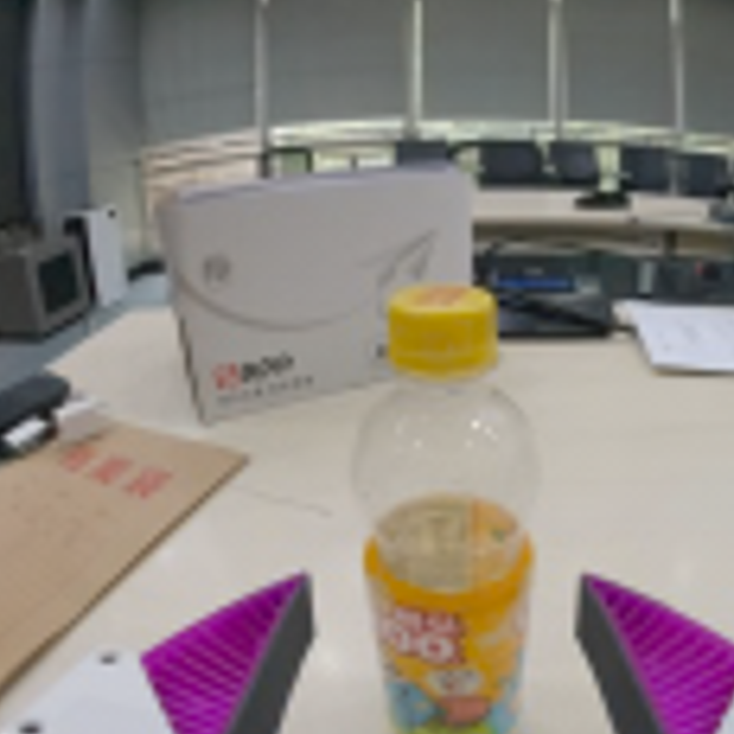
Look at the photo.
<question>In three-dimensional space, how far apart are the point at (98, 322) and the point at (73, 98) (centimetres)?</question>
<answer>191.3 centimetres.</answer>
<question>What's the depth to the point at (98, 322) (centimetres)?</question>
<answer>338.1 centimetres.</answer>
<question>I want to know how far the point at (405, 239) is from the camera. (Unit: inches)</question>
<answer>21.9 inches.</answer>
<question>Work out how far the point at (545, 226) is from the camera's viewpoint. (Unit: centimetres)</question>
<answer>172.2 centimetres.</answer>
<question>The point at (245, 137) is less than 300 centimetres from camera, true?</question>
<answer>Nope.</answer>
